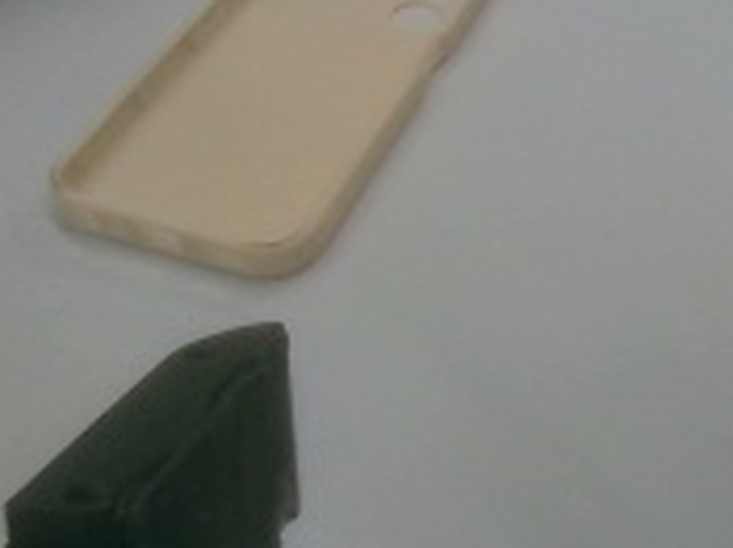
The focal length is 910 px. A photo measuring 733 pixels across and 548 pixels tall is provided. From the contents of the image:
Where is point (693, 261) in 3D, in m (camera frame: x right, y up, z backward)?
(0.091, 0.004, -0.245)

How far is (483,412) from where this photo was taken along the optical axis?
0.729ft

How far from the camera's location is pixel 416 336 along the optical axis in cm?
23.9

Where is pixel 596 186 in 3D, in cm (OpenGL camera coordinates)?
(6.9, 2.6, -26.7)

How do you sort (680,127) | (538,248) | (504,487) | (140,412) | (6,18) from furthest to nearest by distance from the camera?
(6,18) > (680,127) > (538,248) > (504,487) > (140,412)

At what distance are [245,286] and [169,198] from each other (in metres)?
0.041

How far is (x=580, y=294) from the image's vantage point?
24.1 cm

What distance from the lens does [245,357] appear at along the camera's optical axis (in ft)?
0.294

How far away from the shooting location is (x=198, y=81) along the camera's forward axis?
313 millimetres

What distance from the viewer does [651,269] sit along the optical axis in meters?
0.244

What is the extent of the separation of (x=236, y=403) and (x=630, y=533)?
5.55 inches

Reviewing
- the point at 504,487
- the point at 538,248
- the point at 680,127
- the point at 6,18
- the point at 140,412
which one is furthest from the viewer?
the point at 6,18

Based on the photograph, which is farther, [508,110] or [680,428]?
[508,110]

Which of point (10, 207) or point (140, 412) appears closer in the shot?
point (140, 412)

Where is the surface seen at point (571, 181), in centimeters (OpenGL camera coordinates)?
(6.2, 2.8, -27.0)

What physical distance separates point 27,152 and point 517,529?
0.190 meters

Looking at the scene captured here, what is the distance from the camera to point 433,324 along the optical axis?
0.790ft

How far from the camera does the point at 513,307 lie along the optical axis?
9.50 inches

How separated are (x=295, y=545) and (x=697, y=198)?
0.150m

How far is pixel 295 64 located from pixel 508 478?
0.167m

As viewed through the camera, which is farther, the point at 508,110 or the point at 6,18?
the point at 6,18

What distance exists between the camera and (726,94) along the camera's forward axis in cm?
28.8
